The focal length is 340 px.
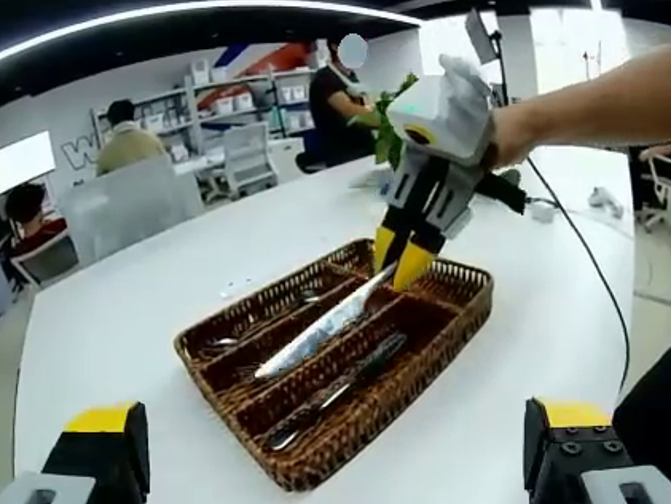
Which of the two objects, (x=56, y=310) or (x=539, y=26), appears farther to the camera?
(x=539, y=26)

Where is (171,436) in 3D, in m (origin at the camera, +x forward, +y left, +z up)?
(0.294, 0.177, -0.199)

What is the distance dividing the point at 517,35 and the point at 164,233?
17.465ft

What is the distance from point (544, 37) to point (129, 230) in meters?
5.34

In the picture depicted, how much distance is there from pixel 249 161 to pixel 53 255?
181.6 cm

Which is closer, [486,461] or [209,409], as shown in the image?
[486,461]

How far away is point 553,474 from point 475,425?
0.824 feet

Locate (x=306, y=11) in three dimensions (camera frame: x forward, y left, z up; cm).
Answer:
(437.5, 41.8, 383.9)

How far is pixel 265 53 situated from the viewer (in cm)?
492.7

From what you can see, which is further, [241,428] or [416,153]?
[416,153]

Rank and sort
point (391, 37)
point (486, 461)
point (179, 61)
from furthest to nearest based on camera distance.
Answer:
point (391, 37)
point (179, 61)
point (486, 461)

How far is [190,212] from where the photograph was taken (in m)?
1.15

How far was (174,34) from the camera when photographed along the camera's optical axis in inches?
148.59

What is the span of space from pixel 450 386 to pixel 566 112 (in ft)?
0.97

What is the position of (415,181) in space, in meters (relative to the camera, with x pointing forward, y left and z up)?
(0.299, -0.073, 0.065)

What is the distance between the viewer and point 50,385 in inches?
14.41

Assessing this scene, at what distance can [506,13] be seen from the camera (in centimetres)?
367.3

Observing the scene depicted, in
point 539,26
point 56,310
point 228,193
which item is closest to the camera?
point 56,310

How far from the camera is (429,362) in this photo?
0.32 meters

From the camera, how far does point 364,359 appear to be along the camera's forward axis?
372 mm

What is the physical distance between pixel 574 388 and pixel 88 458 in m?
0.40

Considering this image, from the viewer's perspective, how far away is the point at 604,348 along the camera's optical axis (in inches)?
11.90

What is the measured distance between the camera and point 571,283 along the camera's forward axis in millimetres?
435
